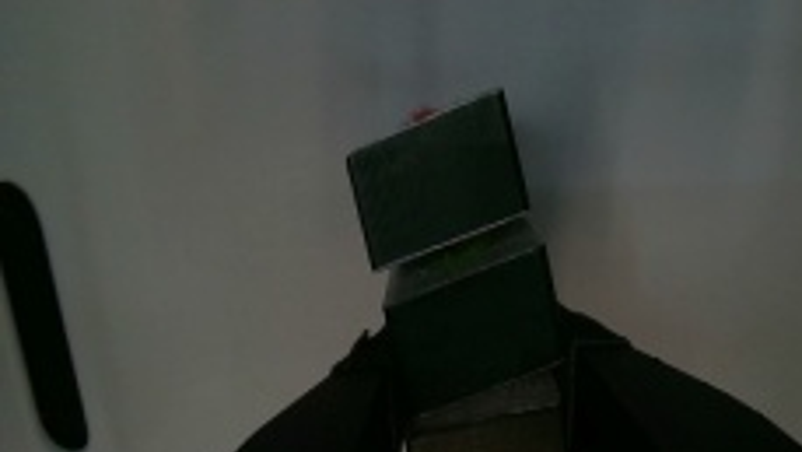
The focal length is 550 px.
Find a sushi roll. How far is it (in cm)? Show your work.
Location: (443, 187)
Endpoints: (358, 211), (515, 151)
Apparent span = √((515 − 358)² + (211 − 151)²) = 168 px
Actual span ≈ 3.4 cm
Distance = focal length × actual span / apparent span = 550 × 3.4 / 168 = 11.1 cm
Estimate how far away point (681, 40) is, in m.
0.154
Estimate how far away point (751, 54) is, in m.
0.152
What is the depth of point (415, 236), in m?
0.117
